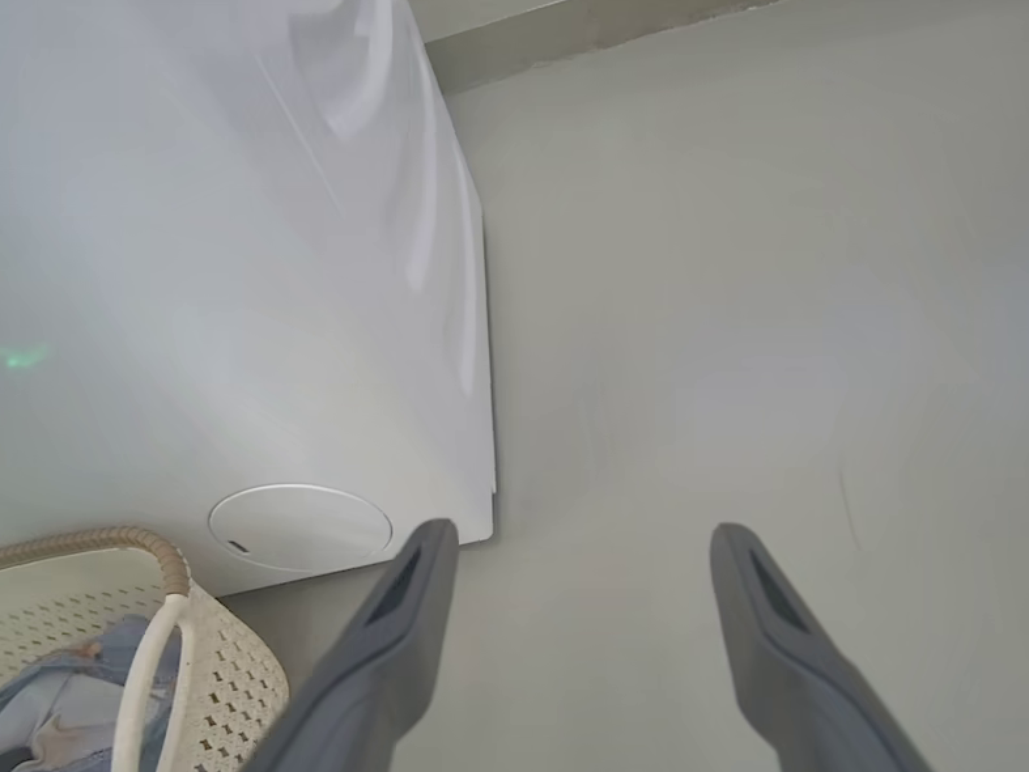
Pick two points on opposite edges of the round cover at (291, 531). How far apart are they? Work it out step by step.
Real span: about 10.7 cm
Edges: (209, 531), (392, 531)
Span in pixels = 392 - 209 = 183 px
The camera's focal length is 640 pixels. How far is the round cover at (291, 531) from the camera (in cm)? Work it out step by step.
Distance = focal length * real span / span in pixels = 640 * 10.7 / 183 = 37.4 cm
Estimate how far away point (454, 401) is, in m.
0.385
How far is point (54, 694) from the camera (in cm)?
35.0
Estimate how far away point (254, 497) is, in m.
0.359
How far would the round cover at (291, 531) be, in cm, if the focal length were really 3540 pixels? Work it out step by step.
Distance = focal length * real span / span in pixels = 3540 * 10.7 / 183 = 207.0 cm
